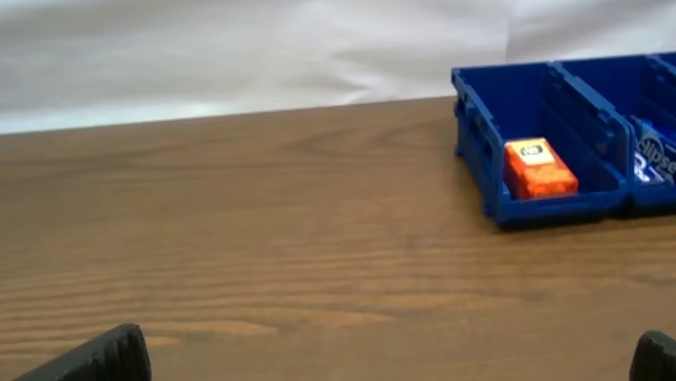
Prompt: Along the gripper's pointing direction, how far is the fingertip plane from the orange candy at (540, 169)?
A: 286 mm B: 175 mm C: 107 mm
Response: A: 286 mm

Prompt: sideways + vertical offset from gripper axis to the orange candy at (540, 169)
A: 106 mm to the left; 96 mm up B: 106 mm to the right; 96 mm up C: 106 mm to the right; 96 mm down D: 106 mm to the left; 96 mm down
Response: C: 106 mm to the right; 96 mm down

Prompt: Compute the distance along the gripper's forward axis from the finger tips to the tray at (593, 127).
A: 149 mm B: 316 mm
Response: B: 316 mm

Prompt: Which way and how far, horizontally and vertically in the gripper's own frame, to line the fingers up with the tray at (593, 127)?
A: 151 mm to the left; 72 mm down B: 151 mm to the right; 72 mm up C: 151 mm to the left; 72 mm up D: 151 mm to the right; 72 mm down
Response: D: 151 mm to the right; 72 mm down

